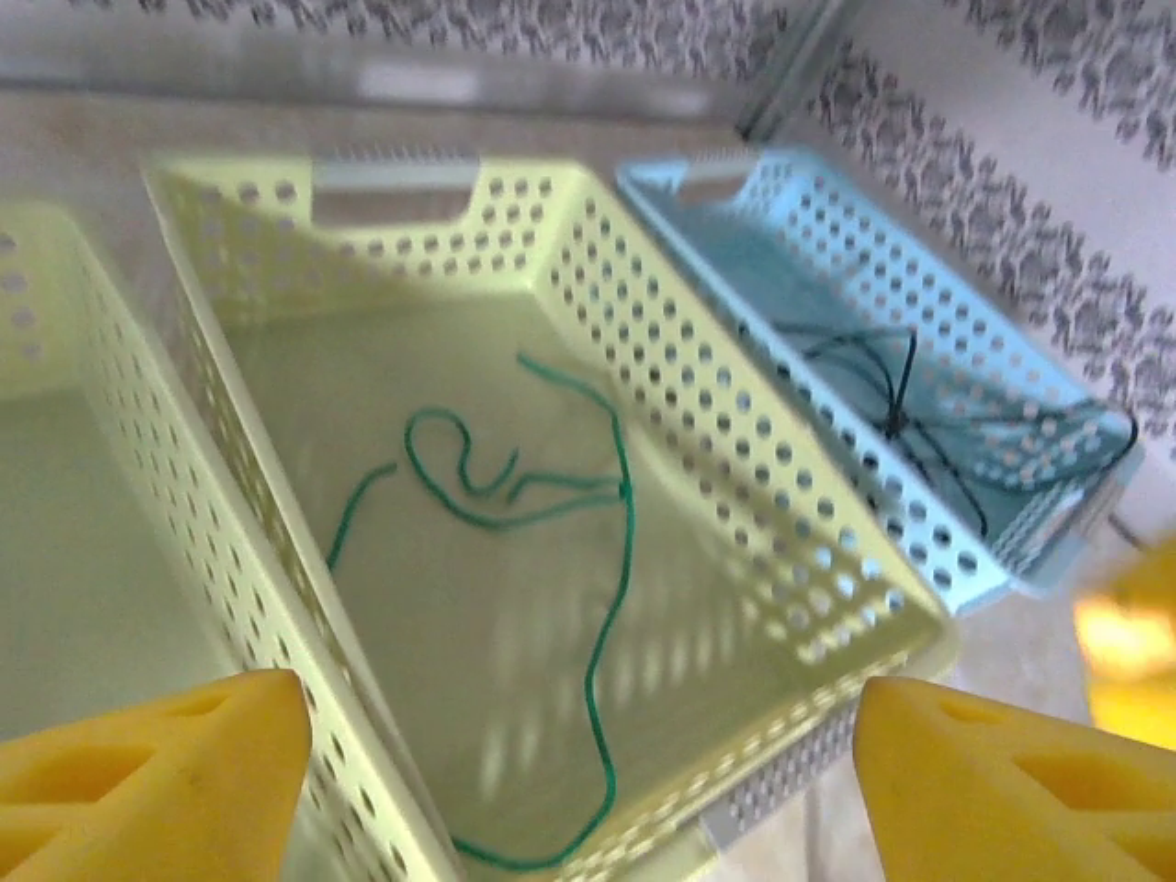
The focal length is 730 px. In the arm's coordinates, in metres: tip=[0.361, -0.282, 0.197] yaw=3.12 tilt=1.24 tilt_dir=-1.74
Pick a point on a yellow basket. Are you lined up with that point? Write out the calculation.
Yellow basket: pixel (129, 528)
Spot straight below the gripper: (415, 869)
Error right in the image ≈ -0.104 m
Error up in the image ≈ 0.114 m
Image right, in the arm's axes = (cos(yaw), sin(yaw)) = (cos(3.12), sin(3.12)) = (-1.000, 0.022)
Image up, in the arm's axes = (-sin(yaw), cos(yaw)) = (-0.022, -1.000)
Move = error right · image right + error up · image up = -0.104 · (-1.000, 0.022) + 0.114 · (-0.022, -1.000) = (0.101, -0.116) m
Goal = tip + move = (0.361, -0.282) + (0.101, -0.116) = (0.462, -0.398) m
Distance to move = √(0.101² + (-0.116)²) = 0.154 m
Lined up (within 0.02 m)? 0.154 ≥ 0.02, so no
